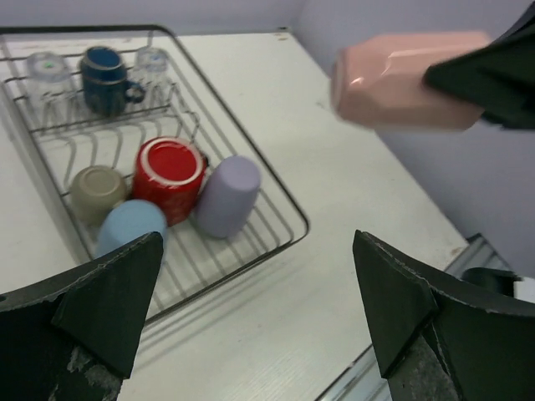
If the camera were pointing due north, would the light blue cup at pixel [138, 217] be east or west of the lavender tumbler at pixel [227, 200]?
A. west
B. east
A
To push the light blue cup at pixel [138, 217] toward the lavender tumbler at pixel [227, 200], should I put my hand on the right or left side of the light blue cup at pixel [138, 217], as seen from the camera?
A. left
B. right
A
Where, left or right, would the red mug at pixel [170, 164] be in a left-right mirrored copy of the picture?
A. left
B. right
B
